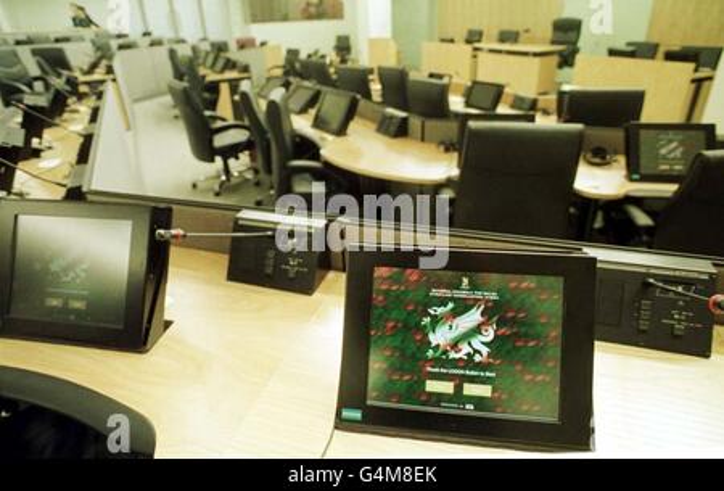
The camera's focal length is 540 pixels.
how far apart the spot at (x=209, y=306) and the monitor frame @ (x=477, y=422)
Give it in centimetres. Tell me briefly.
About 68cm, straight-line.

Between the monitor frame @ (x=477, y=422) and the spot at (x=81, y=335), what's closest to the camera? Tell me briefly.
The monitor frame @ (x=477, y=422) is closer to the camera.

Range to the computer monitor @ (x=468, y=346) (centimetres)? Tell me briefly.
I'd estimate 90cm.

Estimate how far from the lens the spot at (x=86, y=308) is. Give it in centimetres. Tell me briefly.
Close to 113cm.

what is distance of the spot at (x=703, y=346) to the camera
Give it in centimetres. Tell me briefly.
Depth: 101cm.

How far is it from the computer monitor @ (x=468, y=346) over to the spot at (x=81, y=335) (centimetres)? Tell me briefly.
Around 80cm, point to point.

What's the distance from my viewpoint to the spot at (x=209, y=306) (centimetres)? Tell me briefly.
126cm, roughly.

